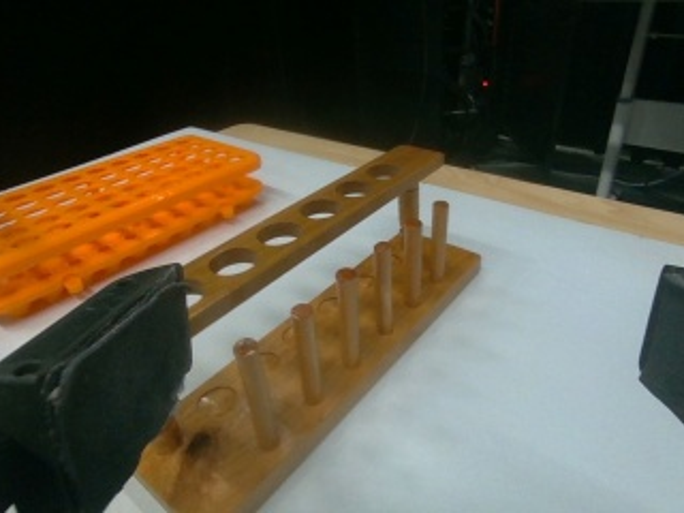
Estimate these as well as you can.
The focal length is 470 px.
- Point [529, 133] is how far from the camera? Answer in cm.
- Estimated at 176.7 centimeters.
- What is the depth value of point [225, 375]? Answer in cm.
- The camera is 25.3 centimeters from point [225, 375].
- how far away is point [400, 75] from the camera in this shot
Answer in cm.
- Depth: 155.0 centimeters.
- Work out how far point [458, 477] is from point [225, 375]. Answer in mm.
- Around 129 millimeters, point to point.
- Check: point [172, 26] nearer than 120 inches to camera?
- Yes.
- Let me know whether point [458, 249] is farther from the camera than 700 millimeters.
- No.
